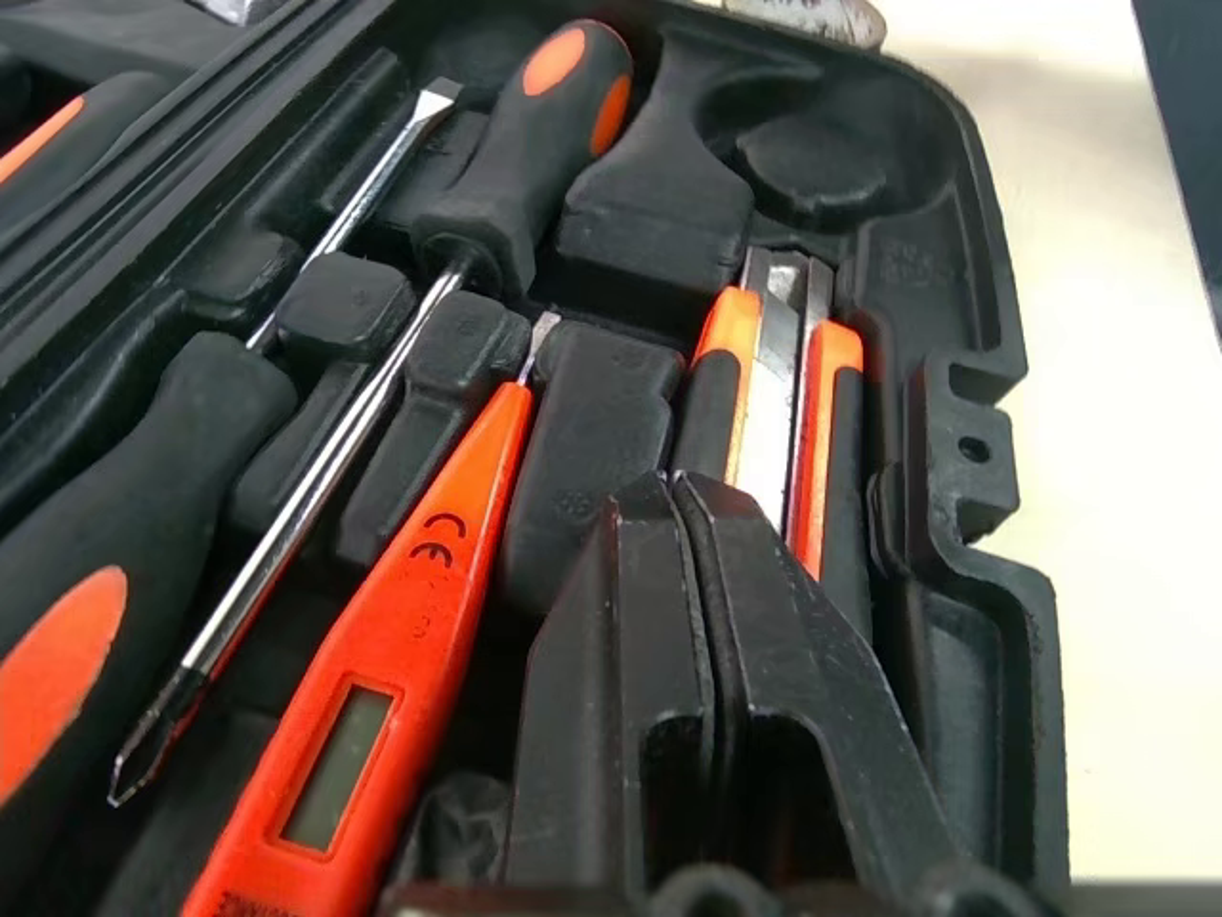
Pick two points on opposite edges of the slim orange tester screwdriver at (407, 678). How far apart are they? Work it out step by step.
Real size ≈ 1.7 cm
Edge pixels: (325, 636), (453, 703)
Size in pixels = sqrt((453 - 325)^2 + (703 - 636)^2) = 144 px
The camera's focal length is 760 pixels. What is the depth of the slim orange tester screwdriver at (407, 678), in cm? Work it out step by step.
Depth = focal length * real size / size in pixels = 760 * 1.7 / 144 = 9.0 cm
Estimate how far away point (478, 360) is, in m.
0.12
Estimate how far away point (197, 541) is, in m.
0.10
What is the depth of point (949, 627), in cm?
9.5
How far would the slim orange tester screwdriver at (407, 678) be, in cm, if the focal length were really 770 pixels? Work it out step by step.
Depth = focal length * real size / size in pixels = 770 * 1.7 / 144 = 9.1 cm
